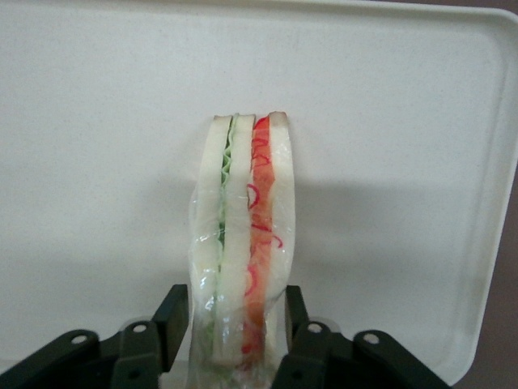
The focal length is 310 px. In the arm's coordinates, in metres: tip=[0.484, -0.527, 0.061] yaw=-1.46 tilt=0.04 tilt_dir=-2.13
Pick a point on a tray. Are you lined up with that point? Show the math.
Tray: at (404, 121)
Where the gripper would land: (237, 299)
Offset right in the image ≈ 0.107 m
Offset up in the image ≈ 0.092 m
Image right, in the arm's axes = (cos(yaw), sin(yaw)) = (cos(-1.46), sin(-1.46)) = (0.111, -0.994)
Image up, in the arm's axes = (-sin(yaw), cos(yaw)) = (0.994, 0.111)
Move = offset right × image right + offset up × image up = 0.107 × (0.111, -0.994) + 0.092 × (0.994, 0.111) = (0.103, -0.096) m
Goal = tip + move = (0.484, -0.527) + (0.103, -0.096) = (0.587, -0.623) m
Length of the move = √(0.103² + (-0.096)²) = 0.141 m
Lined up (within 0.02 m)? 0.141 ≥ 0.02, so no
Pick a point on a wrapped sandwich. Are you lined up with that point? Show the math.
Wrapped sandwich: at (242, 228)
Where the gripper would land: (237, 299)
Offset right in the image ≈ 0.004 m
Offset up in the image ≈ 0.041 m
Image right, in the arm's axes = (cos(yaw), sin(yaw)) = (cos(-1.46), sin(-1.46)) = (0.111, -0.994)
Image up, in the arm's axes = (-sin(yaw), cos(yaw)) = (0.994, 0.111)
Move = offset right × image right + offset up × image up = 0.004 × (0.111, -0.994) + 0.041 × (0.994, 0.111) = (0.041, 0.001) m
Goal = tip + move = (0.484, -0.527) + (0.041, 0.001) = (0.525, -0.526) m
Length of the move = √(0.041² + 0.001²) = 0.041 m
Lined up (within 0.02 m)? 0.041 ≥ 0.02, so no
